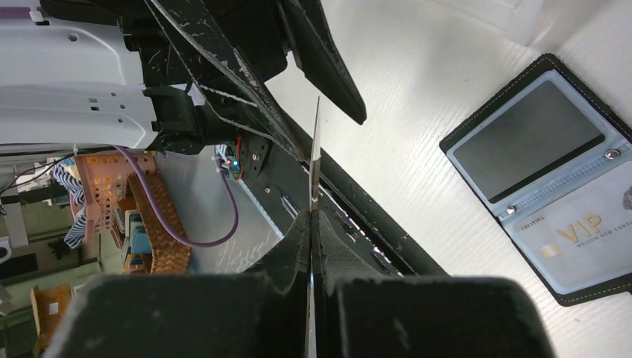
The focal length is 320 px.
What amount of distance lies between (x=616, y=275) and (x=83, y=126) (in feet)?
1.603

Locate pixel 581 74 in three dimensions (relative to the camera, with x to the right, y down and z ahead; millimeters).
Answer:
(180, -71, 215)

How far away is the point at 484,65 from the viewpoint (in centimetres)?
25.7

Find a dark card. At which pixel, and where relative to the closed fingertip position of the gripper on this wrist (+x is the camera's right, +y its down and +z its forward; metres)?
(529, 145), offset (0.160, -0.042, 0.086)

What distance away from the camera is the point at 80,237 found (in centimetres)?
87.6

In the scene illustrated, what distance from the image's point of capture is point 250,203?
0.543 m

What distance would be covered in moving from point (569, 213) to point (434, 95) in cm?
14.0

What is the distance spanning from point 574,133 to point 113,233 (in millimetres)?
997

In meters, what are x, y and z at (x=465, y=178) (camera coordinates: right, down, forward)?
(0.129, -0.001, 0.274)

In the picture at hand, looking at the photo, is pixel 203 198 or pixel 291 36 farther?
pixel 203 198

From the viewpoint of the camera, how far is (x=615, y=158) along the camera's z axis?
203 mm

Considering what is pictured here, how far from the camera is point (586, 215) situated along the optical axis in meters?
0.217

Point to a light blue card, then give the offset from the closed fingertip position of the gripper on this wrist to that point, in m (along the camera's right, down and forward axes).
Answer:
[581,239], offset (0.186, 0.024, 0.071)

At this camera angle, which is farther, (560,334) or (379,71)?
(379,71)

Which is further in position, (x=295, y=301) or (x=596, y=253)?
(x=596, y=253)

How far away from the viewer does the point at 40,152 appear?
697 mm

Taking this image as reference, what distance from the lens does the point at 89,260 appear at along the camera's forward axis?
4.019 metres

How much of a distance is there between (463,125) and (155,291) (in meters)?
0.283

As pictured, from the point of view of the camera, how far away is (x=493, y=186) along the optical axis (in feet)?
0.844
